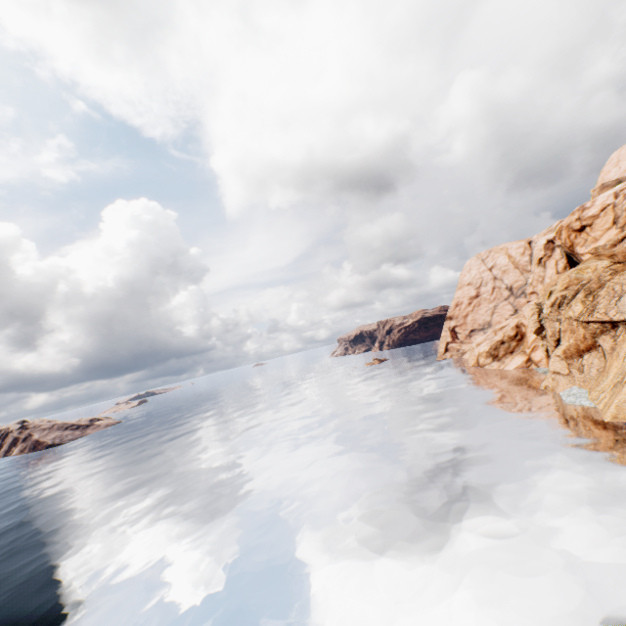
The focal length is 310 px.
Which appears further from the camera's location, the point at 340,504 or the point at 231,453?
the point at 231,453

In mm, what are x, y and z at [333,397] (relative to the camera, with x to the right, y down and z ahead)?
(4580, 19327, 71500)

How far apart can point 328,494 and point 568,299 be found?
40537 millimetres

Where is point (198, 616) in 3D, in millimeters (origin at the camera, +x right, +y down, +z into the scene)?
(-6581, 17390, 17922)

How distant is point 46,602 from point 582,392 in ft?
176

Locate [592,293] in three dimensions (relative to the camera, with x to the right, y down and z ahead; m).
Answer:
(35.85, -2.45, 40.19)

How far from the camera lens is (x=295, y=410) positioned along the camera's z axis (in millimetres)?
67500

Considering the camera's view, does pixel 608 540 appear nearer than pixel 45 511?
Yes

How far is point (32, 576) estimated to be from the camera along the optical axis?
26.6 metres

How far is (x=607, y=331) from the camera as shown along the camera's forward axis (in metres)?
37.2

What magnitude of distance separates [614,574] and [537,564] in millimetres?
3011

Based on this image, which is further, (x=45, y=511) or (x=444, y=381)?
(x=444, y=381)

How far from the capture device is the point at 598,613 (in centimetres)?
1302

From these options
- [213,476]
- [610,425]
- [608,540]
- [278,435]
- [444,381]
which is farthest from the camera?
[444,381]

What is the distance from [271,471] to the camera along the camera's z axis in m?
36.7

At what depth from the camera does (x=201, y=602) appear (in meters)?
19.0

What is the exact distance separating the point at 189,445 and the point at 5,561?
1163 inches

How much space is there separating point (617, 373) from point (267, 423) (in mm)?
52608

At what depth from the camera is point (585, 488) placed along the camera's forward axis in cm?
2078

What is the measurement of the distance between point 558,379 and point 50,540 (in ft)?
202

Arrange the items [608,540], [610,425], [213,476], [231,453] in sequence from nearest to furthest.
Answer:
[608,540] < [610,425] < [213,476] < [231,453]

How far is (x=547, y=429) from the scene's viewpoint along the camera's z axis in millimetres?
30375

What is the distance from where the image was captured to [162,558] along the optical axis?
80.3ft
